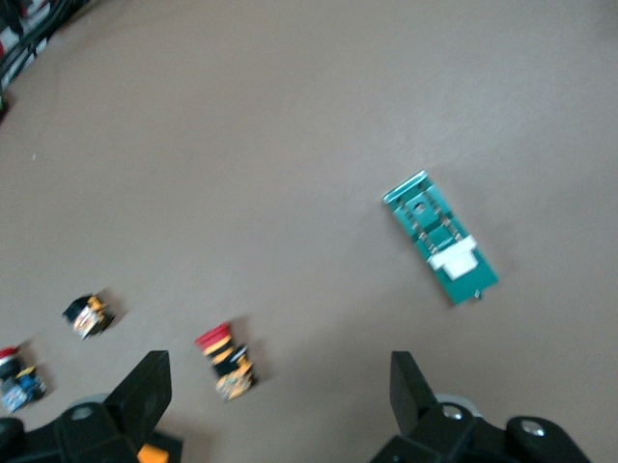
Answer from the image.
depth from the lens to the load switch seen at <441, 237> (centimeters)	32.8
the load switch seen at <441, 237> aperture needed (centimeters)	4.4
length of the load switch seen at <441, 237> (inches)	4.8
